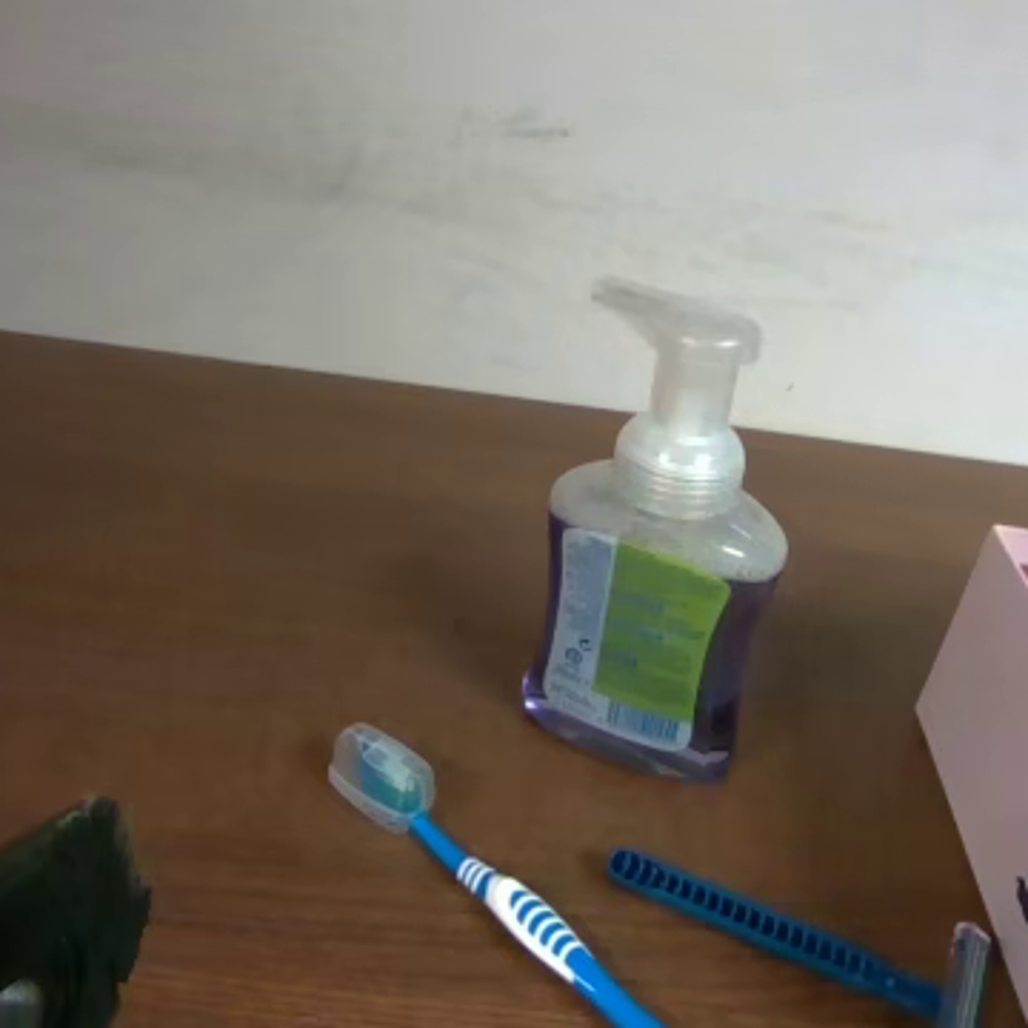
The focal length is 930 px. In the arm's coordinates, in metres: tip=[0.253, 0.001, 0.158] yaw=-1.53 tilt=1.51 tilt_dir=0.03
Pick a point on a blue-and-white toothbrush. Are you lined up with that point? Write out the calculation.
Blue-and-white toothbrush: pixel (378, 769)
Going straight down, the gripper lands: below the picture
Offset right in the picture ≈ -0.050 m
Offset up in the picture ≈ 0.155 m
Picture right, in the arm's axes = (cos(yaw), sin(yaw)) = (cos(-1.53), sin(-1.53)) = (0.041, -0.999)
Picture up, in the arm's axes = (-sin(yaw), cos(yaw)) = (0.999, 0.041)
Move = offset right × picture right + offset up × picture up = -0.050 × (0.041, -0.999) + 0.155 × (0.999, 0.041) = (0.153, 0.056) m
Goal = tip + move = (0.253, 0.001) + (0.153, 0.056) = (0.406, 0.057) m
Length of the move = √(0.153² + 0.056²) = 0.163 m
Lined up (within 0.02 m)? 0.163 ≥ 0.02, so no
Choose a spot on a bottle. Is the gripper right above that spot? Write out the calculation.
Bottle: pixel (663, 541)
Going straight down, the gripper lands: below the picture
Offset right in the picture ≈ 0.032 m
Offset up in the picture ≈ 0.184 m
Picture right, in the arm's axes = (cos(yaw), sin(yaw)) = (cos(-1.53), sin(-1.53)) = (0.041, -0.999)
Picture up, in the arm's axes = (-sin(yaw), cos(yaw)) = (0.999, 0.041)
Move = offset right × picture right + offset up × picture up = 0.032 × (0.041, -0.999) + 0.184 × (0.999, 0.041) = (0.185, -0.024) m
Goal = tip + move = (0.253, 0.001) + (0.185, -0.024) = (0.438, -0.023) m
Length of the move = √(0.185² + (-0.024)²) = 0.187 m
Lined up (within 0.02 m)? 0.187 ≥ 0.02, so no
